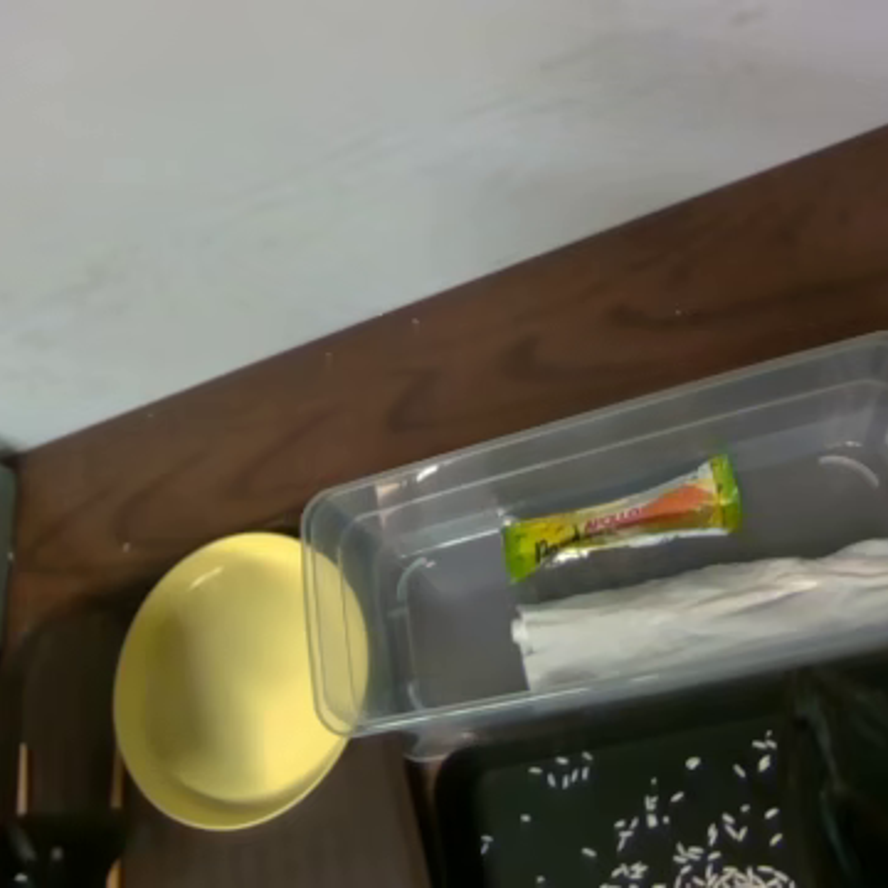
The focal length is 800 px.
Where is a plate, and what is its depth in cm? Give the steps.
Location: (230, 751)
Edges: (189, 556), (250, 825)
Size in the image = √((250 - 189)² + (825 - 556)²) = 276 px
Physical size ≈ 18.3 cm
Distance from the camera = focal length × physical size / size in the image = 800 × 18.3 / 276 = 53.0 cm
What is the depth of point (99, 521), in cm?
64.4
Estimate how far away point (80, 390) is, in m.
0.650
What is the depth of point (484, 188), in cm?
52.8
